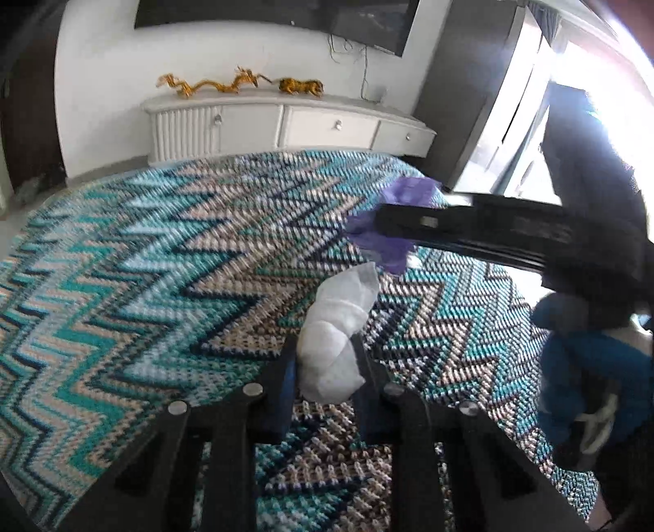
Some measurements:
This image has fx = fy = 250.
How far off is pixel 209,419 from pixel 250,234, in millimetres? 149 mm
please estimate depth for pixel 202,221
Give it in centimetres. 18.7 cm
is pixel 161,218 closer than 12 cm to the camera no
